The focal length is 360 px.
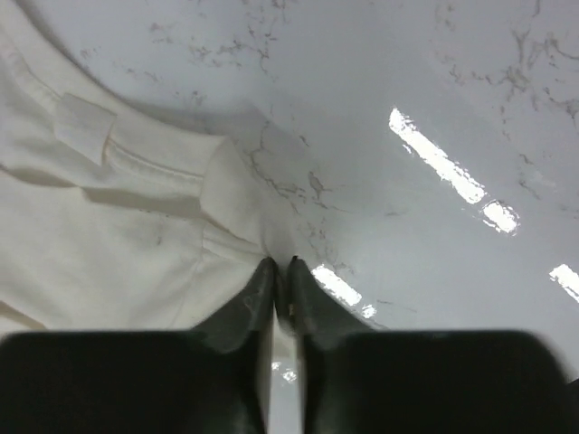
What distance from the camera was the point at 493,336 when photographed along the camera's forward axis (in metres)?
0.034

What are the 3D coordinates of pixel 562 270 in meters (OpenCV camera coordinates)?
(0.130, 0.025, 0.165)

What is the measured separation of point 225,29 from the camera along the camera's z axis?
0.154 metres

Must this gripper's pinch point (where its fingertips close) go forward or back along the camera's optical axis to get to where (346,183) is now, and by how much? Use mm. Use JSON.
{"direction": "forward", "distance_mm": 19}

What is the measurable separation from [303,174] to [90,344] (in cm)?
14.3

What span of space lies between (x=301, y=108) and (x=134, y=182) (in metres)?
0.093

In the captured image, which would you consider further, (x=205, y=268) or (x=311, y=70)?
(x=205, y=268)

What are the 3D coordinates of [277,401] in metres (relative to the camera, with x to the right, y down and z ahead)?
(-0.007, 0.115, 0.220)

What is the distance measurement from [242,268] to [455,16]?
14.8 cm

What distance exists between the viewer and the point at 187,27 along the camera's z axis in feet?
0.513

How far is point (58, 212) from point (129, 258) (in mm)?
47

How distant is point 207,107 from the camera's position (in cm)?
16.7

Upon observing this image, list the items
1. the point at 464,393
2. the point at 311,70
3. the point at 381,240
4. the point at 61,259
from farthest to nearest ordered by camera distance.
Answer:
the point at 61,259 → the point at 381,240 → the point at 311,70 → the point at 464,393

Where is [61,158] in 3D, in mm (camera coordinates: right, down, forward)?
(-118, -31, 183)

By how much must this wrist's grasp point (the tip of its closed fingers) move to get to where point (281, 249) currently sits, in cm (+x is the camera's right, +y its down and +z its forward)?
(-0.1, -0.5, 3.3)

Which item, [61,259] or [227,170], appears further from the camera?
[61,259]

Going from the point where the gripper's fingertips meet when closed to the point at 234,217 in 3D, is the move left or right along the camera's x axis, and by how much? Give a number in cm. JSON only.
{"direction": "left", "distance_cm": 2.5}

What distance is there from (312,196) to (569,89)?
11.4 cm

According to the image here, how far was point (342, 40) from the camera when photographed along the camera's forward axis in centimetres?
14.8

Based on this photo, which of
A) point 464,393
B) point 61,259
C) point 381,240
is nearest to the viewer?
point 464,393

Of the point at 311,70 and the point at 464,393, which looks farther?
the point at 311,70

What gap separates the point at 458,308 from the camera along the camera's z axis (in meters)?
0.181

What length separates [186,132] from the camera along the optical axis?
0.560 ft

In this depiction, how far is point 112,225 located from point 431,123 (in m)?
0.168

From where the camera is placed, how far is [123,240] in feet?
0.630

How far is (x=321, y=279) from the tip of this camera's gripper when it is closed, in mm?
35

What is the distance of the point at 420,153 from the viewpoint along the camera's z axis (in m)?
0.158
